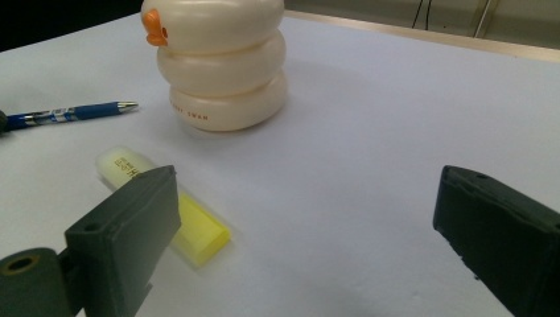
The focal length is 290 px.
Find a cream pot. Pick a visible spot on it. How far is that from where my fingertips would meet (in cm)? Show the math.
Where the fingertips would meet: pixel (302, 174), depth ≈ 11.2 cm
Cream pot: pixel (221, 62), depth ≈ 19.3 cm
Ahead = object depth − fingertip depth = 19.3 − 11.2 = 8.1 cm
Right of the fingertips ≈ -4.8 cm
Down from the fingertips ≈ -7.1 cm
Distance = √(ahead² + right² + down²) = √(8.1² + (-4.8)² + (-7.1)²) = 11.8 cm
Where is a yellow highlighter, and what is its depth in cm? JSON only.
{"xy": [201, 233], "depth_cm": 14.8}
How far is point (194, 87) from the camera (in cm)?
20.4
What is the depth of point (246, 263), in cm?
14.8
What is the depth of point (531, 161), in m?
0.19
